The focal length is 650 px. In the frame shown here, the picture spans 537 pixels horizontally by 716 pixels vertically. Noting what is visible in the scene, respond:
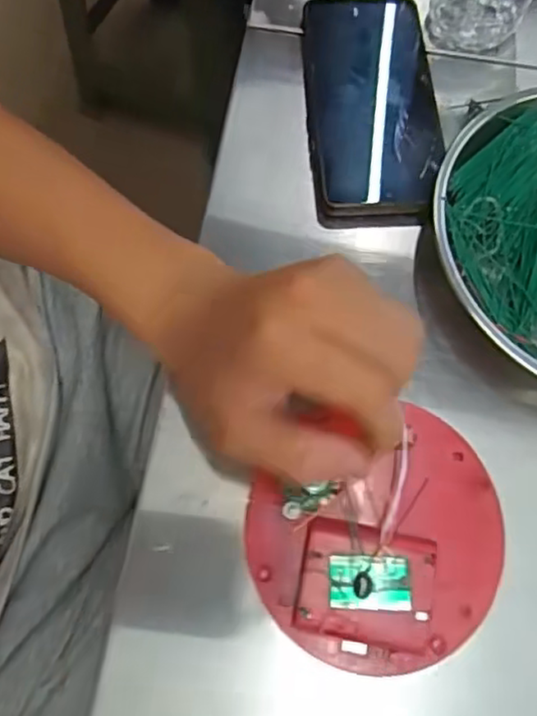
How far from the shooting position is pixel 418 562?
1.016 ft

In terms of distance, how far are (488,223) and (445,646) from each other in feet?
0.696

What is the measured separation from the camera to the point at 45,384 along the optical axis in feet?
1.429

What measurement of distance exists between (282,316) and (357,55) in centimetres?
22.9

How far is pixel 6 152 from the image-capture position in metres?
0.333

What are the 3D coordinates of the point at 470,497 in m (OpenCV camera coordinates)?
(0.102, 0.068, 0.333)

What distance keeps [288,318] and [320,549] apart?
0.114 m

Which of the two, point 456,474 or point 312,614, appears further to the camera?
point 456,474

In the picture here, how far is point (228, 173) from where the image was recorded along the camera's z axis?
1260 mm

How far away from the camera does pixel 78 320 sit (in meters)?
0.451

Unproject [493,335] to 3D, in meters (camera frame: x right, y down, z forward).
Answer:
(0.115, -0.013, 0.326)

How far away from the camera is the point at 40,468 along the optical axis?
17.37 inches

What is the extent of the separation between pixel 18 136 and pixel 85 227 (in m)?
0.067

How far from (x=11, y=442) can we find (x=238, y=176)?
95.5 cm

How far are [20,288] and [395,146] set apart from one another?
0.316 metres

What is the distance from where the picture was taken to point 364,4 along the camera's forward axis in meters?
0.408

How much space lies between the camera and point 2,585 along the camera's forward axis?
0.432m

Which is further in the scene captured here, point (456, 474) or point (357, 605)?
point (456, 474)

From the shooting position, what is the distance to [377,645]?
0.995 ft

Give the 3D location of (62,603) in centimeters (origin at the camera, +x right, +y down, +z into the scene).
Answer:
(-13.0, 15.3, 45.4)
